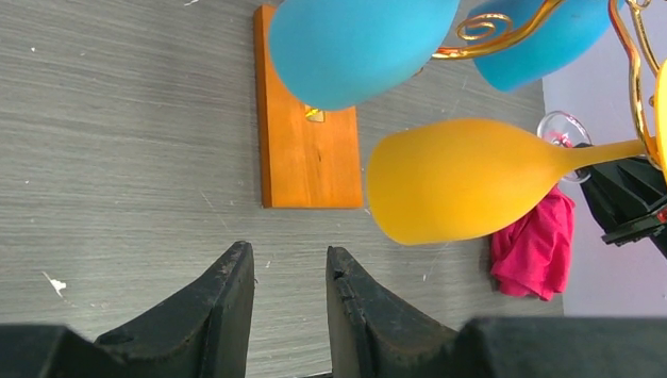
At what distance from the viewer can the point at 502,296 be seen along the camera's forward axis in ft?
2.291

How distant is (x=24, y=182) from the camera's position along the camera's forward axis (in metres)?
0.331

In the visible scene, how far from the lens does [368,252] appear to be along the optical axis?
54.3cm

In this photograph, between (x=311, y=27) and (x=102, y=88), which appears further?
(x=102, y=88)

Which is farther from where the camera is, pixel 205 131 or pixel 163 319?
pixel 205 131

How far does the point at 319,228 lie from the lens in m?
0.502

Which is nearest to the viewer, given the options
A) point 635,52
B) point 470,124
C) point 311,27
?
point 635,52

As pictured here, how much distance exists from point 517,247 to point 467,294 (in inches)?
3.79

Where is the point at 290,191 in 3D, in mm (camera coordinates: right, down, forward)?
(-44, 2, 462)

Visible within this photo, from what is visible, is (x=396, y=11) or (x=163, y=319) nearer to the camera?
(x=163, y=319)

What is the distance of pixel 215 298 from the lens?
0.096m

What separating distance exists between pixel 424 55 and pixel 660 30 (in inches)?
28.66

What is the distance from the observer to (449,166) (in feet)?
0.907

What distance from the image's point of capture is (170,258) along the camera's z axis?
0.394 metres

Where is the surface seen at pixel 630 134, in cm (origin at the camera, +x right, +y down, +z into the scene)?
(48.5, -8.8, 79.2)

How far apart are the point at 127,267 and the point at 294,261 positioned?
169 millimetres

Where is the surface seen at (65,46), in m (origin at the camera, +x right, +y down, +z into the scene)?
(-0.222, -0.118, 0.363)

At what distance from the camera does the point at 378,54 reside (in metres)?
0.234

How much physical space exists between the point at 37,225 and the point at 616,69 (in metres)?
0.881

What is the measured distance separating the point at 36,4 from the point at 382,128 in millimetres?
388

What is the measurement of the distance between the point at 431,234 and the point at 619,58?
2.313 ft

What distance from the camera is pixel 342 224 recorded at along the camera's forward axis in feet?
1.717

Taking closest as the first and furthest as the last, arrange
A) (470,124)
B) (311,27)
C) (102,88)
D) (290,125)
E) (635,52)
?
(635,52) < (311,27) < (470,124) < (102,88) < (290,125)
